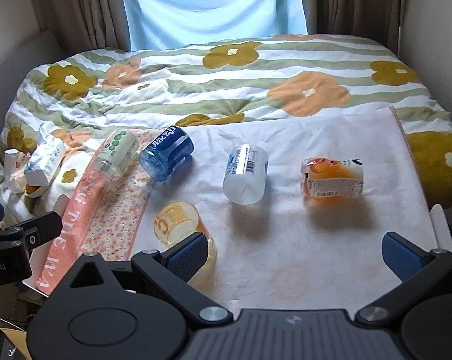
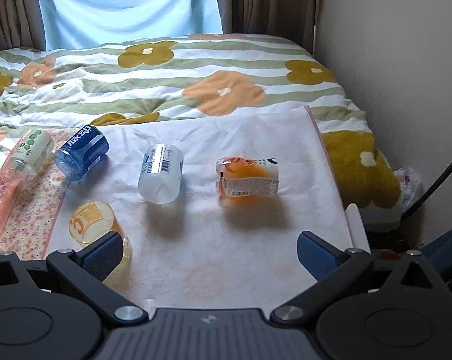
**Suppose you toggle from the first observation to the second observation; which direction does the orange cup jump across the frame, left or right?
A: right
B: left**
B: left

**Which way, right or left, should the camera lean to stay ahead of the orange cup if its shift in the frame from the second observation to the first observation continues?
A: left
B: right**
B: right

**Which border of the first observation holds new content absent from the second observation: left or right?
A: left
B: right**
A: left

